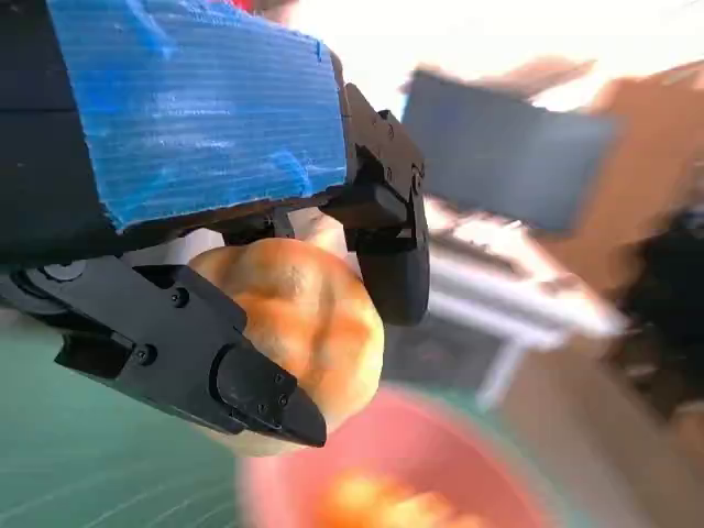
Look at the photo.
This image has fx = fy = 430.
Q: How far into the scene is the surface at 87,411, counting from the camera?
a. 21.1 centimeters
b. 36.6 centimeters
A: b
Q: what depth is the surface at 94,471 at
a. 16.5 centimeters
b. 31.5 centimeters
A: b
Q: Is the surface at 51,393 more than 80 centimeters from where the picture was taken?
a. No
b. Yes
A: a
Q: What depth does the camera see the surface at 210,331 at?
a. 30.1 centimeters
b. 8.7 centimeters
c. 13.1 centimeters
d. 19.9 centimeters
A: b
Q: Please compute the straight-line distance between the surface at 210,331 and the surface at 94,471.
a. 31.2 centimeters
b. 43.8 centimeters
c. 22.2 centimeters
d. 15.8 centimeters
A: a
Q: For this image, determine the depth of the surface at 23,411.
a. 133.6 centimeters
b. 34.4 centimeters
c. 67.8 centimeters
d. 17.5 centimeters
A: b
